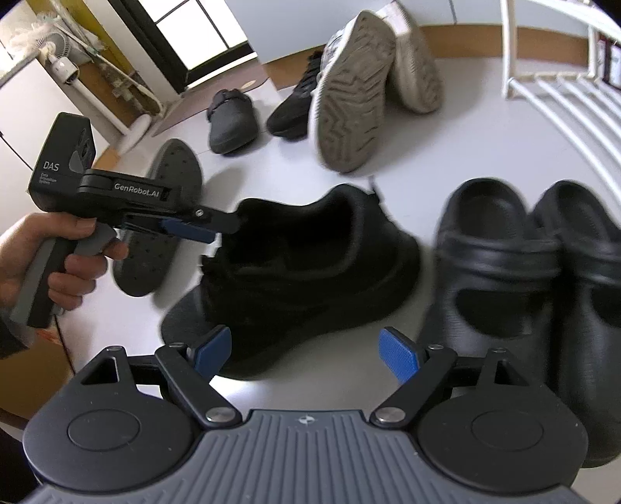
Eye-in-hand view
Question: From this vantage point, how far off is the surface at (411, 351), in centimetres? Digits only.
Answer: 10.0

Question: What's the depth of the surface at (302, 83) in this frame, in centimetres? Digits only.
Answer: 45.3

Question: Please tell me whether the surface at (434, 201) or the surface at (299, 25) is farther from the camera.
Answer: surface at (299, 25)

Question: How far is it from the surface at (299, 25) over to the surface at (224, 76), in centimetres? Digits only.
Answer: 74.3

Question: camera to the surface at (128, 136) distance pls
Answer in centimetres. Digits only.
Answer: 112.5

